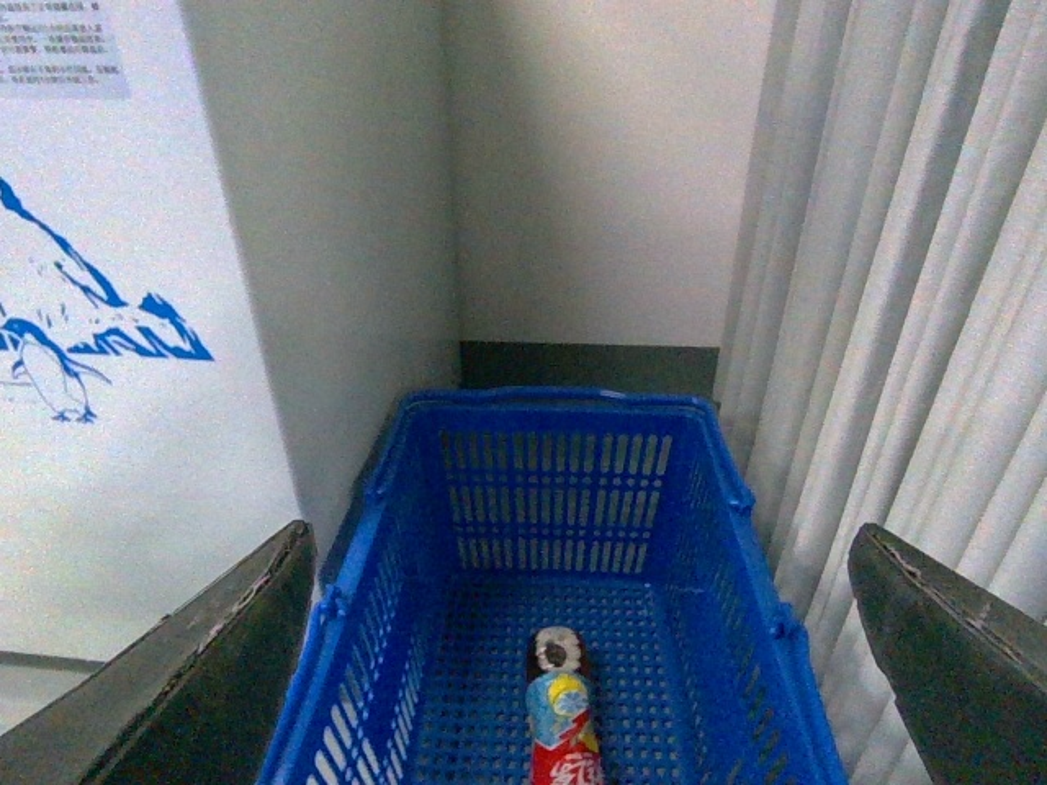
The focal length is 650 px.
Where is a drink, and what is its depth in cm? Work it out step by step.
Position in the image: (561, 720)
Edge pixels: (527, 708), (591, 704)
Size in pixels = sqrt((591 - 527)^2 + (708 - 704)^2) = 64 px
Actual size ≈ 5.9 cm
Depth = focal length * actual size / size in pixels = 650 * 5.9 / 64 = 59.9 cm
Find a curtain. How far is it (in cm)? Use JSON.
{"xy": [916, 293], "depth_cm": 42.9}
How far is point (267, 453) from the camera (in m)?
0.415
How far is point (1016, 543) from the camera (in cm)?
34.6
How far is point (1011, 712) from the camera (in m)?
0.071
